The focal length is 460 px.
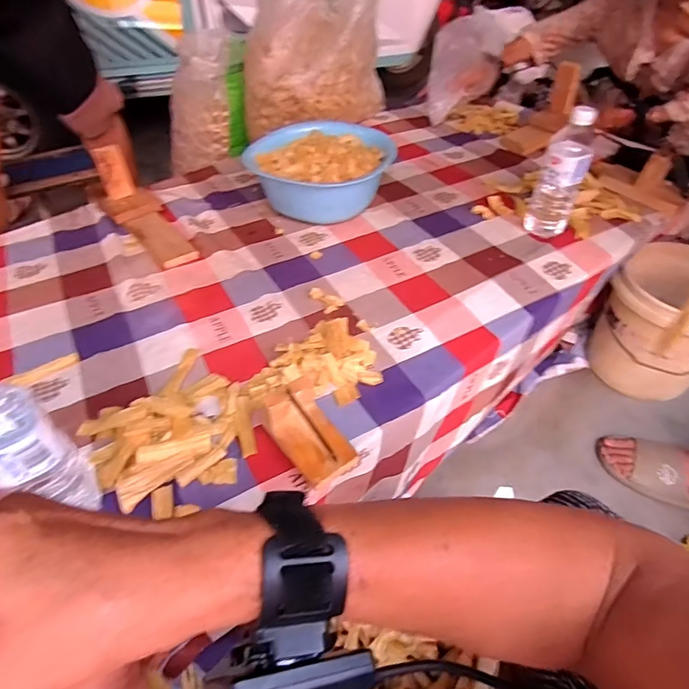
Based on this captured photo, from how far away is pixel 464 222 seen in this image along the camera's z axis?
34.30 inches

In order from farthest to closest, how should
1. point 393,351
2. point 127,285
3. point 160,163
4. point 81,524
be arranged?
point 160,163, point 127,285, point 393,351, point 81,524

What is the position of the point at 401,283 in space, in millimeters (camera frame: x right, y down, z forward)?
(93, -99, 744)

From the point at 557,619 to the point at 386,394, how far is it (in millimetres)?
382

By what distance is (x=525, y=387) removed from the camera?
1037mm

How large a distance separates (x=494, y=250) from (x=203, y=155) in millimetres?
918

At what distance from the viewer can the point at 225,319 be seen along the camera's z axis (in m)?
0.686

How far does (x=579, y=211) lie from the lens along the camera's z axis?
0.856 m

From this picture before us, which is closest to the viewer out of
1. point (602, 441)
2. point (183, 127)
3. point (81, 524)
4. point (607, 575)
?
point (81, 524)

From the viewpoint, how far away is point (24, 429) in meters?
0.382

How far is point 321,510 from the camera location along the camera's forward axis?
0.209 meters

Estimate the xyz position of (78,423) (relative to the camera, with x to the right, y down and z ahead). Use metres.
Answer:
(-0.329, 0.098, 0.568)

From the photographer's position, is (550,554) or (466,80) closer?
(550,554)

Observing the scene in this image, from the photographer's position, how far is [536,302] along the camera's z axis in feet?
2.357

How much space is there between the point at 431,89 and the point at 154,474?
3.554 ft

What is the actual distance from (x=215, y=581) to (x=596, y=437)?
99.1cm

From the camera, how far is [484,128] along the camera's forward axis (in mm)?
1180

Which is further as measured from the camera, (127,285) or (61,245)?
(61,245)

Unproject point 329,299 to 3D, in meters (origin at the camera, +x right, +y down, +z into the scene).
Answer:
(-0.023, -0.070, 0.707)

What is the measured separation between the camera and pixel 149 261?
0.786m

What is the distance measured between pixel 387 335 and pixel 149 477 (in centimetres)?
35.5

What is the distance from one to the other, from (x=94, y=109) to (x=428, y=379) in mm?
1190

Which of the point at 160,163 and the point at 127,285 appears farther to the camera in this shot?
the point at 160,163
